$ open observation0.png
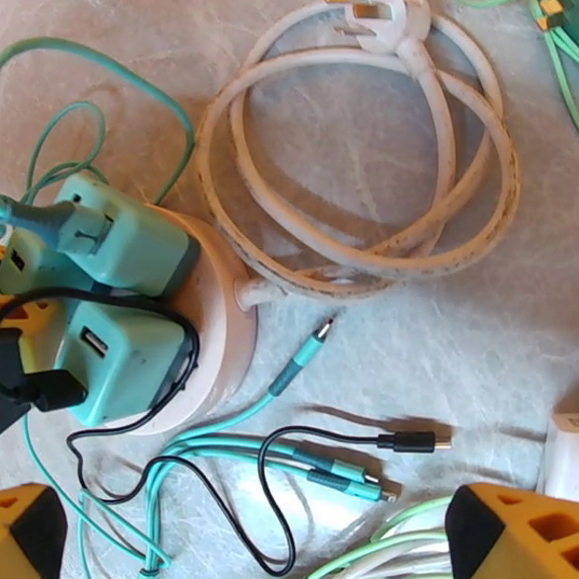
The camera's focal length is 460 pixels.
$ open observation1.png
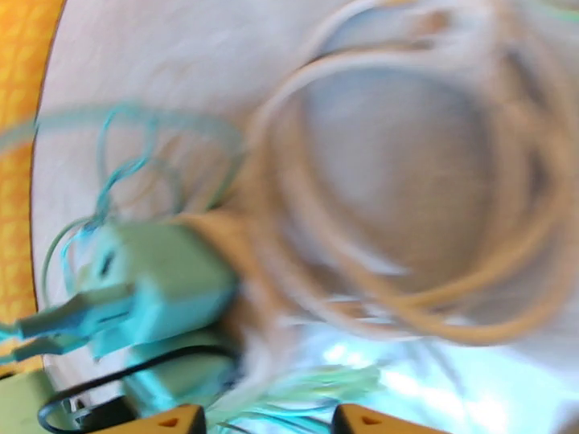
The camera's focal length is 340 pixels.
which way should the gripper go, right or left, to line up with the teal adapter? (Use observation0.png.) Left
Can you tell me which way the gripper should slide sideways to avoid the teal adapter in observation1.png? Right
